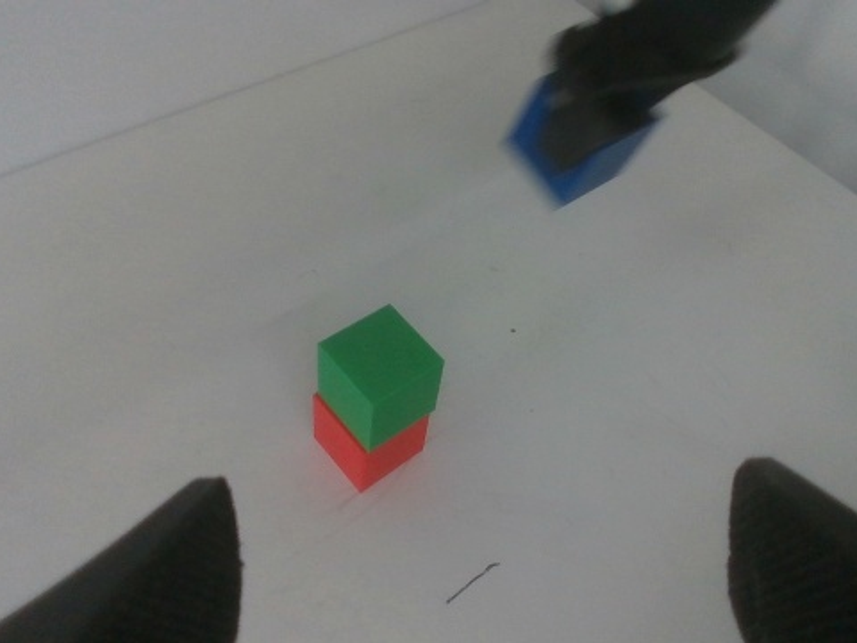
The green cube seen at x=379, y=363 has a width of 0.07 m.
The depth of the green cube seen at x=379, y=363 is 0.44 m.
